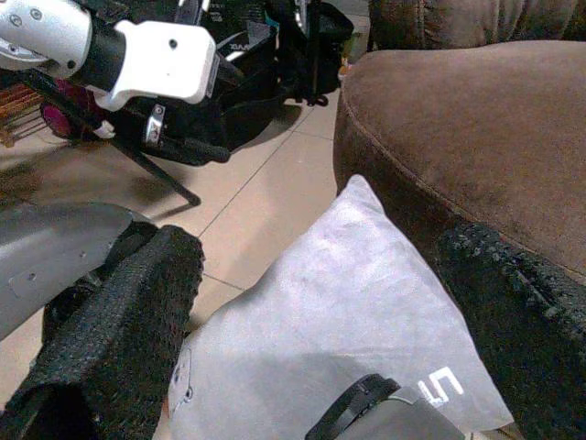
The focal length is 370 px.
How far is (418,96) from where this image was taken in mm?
420

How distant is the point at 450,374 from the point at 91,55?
33.7 cm

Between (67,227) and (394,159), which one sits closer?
(67,227)

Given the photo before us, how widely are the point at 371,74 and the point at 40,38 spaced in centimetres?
38.7

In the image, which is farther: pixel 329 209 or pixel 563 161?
pixel 329 209

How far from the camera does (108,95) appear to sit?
0.849ft

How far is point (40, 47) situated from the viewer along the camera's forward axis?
21.7 centimetres

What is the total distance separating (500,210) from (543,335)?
28.5 cm

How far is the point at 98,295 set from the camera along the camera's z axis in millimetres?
66

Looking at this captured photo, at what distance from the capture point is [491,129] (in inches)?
13.90

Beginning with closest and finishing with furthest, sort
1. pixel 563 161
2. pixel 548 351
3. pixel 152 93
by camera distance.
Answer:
pixel 548 351 < pixel 152 93 < pixel 563 161

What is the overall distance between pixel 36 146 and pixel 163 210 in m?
0.508

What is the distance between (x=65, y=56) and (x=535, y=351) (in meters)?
0.274

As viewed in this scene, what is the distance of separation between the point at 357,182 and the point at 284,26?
91.8 centimetres

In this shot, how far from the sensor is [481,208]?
1.064ft

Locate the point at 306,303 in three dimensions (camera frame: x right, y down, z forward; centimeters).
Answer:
(1.4, 8.4, 36.0)

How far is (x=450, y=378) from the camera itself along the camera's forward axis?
28.1cm

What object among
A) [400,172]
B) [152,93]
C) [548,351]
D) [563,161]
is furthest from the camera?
[400,172]

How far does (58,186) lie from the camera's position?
0.928m

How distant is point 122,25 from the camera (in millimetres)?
252

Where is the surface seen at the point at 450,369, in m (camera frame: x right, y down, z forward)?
(0.121, 0.115, 0.280)

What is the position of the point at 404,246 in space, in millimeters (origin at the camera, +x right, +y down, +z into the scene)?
(103, 26, 337)

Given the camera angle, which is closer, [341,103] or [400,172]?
[400,172]
